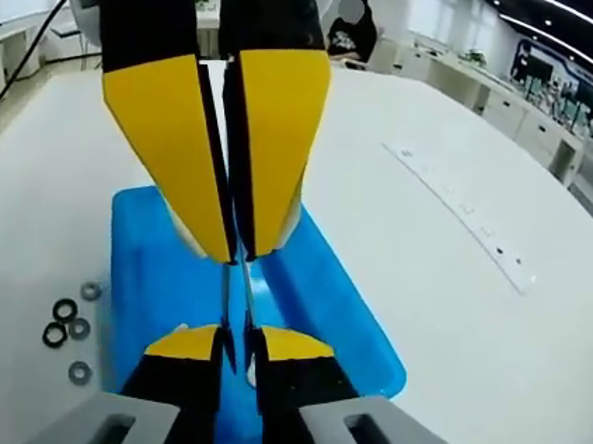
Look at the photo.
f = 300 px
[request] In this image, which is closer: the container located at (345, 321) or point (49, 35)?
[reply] container located at (345, 321)
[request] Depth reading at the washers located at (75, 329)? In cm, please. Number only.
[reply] 13.9
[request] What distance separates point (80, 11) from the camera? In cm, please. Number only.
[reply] 4.2
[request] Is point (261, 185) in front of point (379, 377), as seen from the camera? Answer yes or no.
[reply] Yes
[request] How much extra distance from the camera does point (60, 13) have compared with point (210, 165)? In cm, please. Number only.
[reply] 217.0
